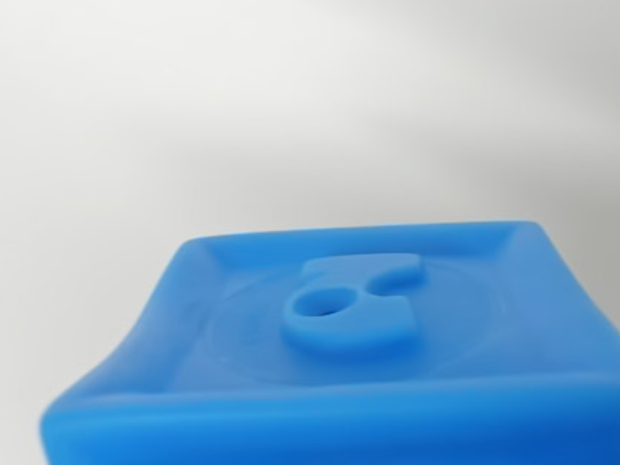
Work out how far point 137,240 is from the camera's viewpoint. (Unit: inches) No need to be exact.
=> 10 in
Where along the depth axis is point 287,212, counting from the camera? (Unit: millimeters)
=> 245 mm
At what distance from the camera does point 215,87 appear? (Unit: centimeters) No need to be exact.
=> 24 cm
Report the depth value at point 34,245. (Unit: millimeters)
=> 256 mm
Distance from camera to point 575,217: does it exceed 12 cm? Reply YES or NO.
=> YES
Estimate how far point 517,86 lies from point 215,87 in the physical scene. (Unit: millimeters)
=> 94 mm
